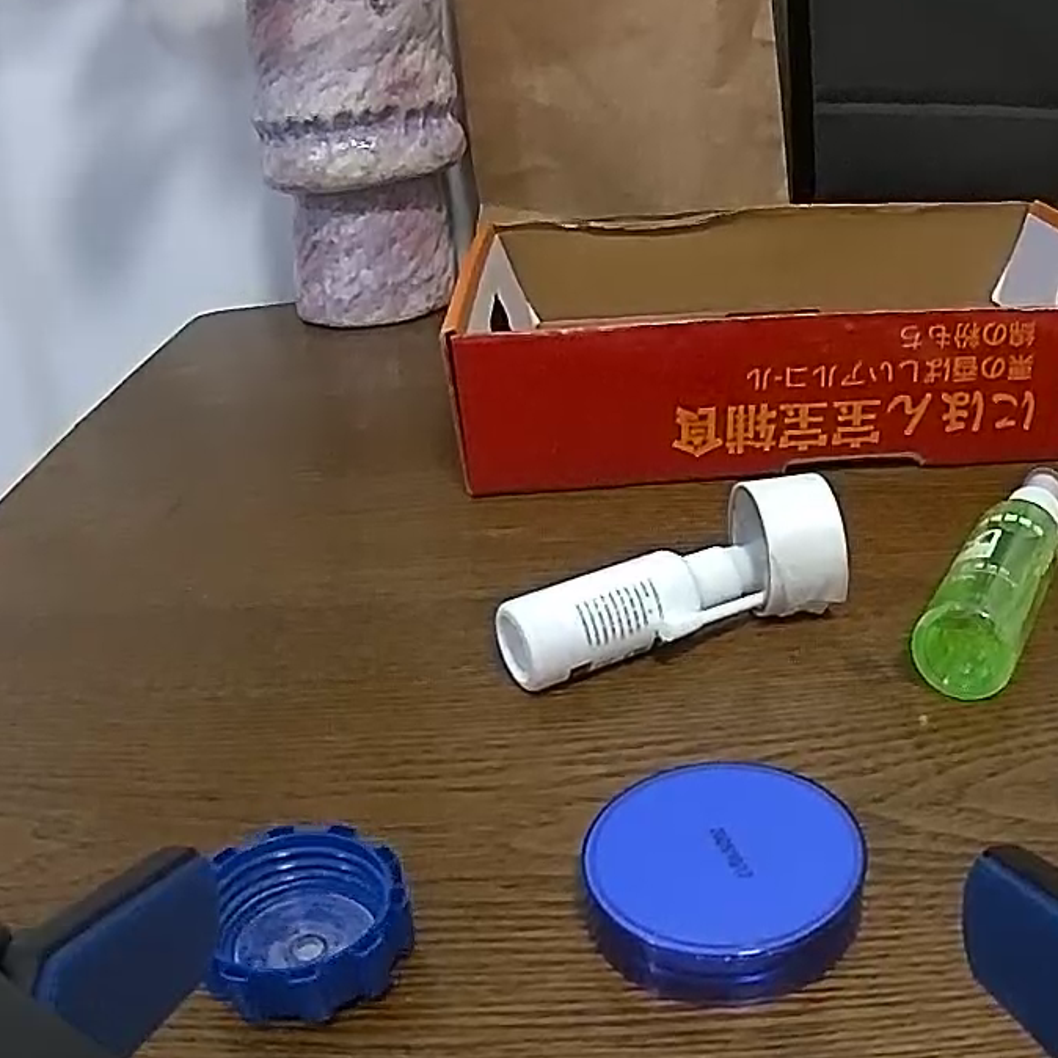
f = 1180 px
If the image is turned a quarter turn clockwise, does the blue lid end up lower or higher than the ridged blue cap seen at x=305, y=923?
lower

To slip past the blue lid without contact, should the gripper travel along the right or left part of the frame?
left

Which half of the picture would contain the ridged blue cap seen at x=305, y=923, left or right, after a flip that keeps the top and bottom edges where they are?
right

